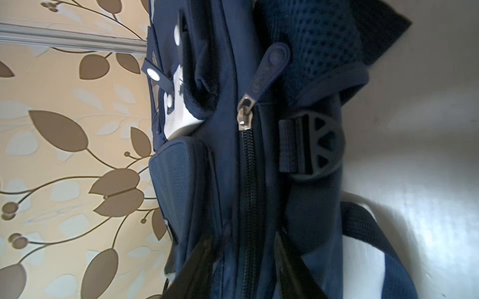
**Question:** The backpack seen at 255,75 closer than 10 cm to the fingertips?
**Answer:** Yes

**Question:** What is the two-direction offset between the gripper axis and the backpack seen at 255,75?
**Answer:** 0.7 cm right / 8.0 cm up

